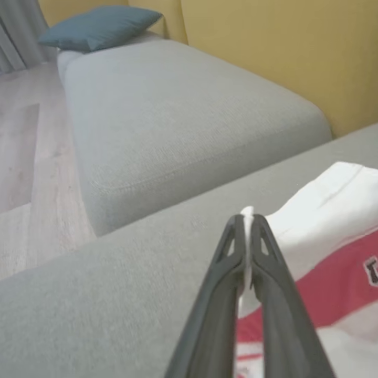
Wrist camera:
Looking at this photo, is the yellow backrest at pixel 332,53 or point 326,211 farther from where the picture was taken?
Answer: the yellow backrest at pixel 332,53
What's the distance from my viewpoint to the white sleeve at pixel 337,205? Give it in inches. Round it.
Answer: Its depth is about 5 in.
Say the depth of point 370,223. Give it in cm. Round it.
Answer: Around 13 cm.
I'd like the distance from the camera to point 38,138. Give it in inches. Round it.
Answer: Close to 61 in.
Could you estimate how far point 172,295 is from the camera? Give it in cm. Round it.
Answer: About 24 cm.
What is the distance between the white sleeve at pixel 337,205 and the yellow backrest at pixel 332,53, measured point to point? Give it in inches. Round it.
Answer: Roughly 23 in.
